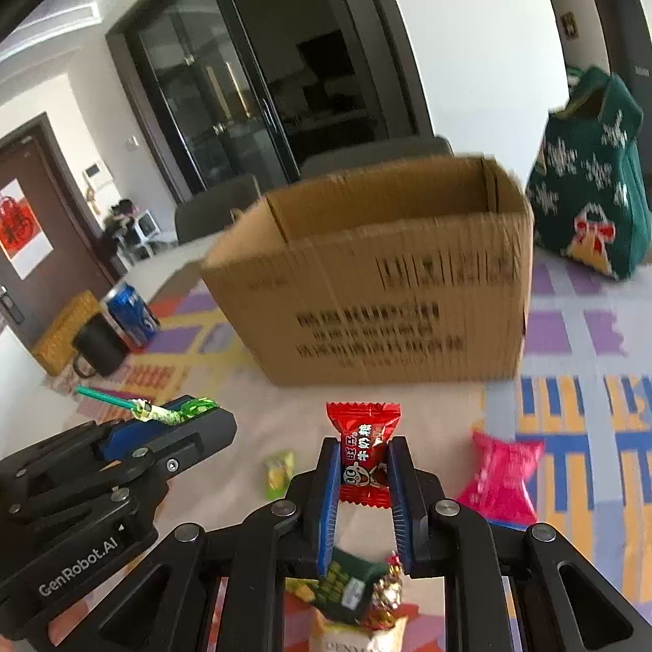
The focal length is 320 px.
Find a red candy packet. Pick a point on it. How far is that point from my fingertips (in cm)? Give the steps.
Where the fingertips would meet: at (366, 448), depth ~ 12.9 cm
Red candy packet: at (365, 425), depth ~ 11.3 cm
Forward = object depth - fingertip depth = 11.3 - 12.9 = -1.6 cm
Right of the fingertips ~ 0.0 cm
Down from the fingertips ~ -1.3 cm
Distance = sqrt(forward**2 + right**2 + down**2) = sqrt((-1.6)**2 + 0.0**2 + (-1.3)**2) = 2.1 cm
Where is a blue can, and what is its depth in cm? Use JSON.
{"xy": [130, 312], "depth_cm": 43.3}
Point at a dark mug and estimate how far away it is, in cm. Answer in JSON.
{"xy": [96, 340], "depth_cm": 41.9}
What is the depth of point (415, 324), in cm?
22.0
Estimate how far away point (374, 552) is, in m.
0.192
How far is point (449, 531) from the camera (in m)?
0.069
